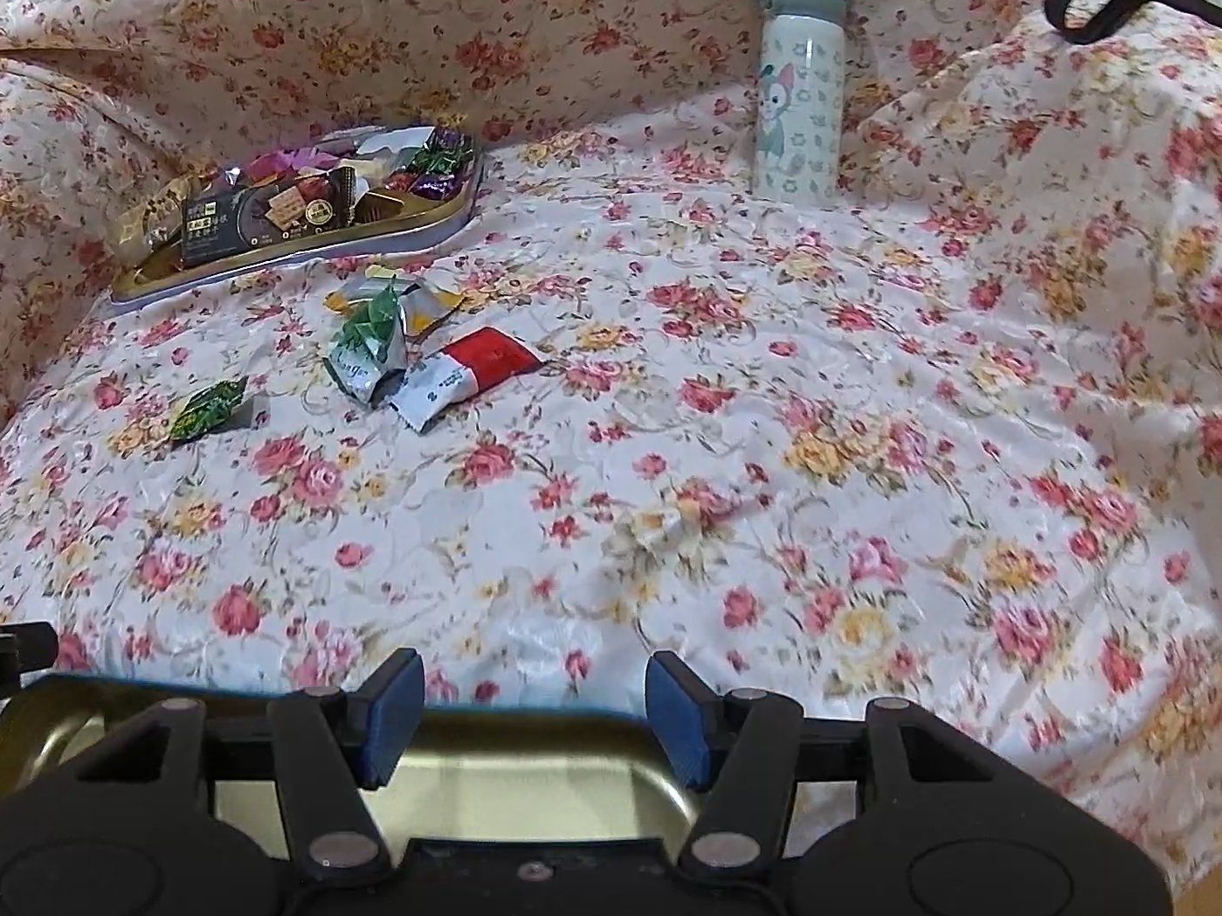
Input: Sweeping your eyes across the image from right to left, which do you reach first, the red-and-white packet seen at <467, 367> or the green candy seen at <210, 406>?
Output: the red-and-white packet
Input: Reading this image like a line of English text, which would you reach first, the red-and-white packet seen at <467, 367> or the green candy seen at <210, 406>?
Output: the green candy
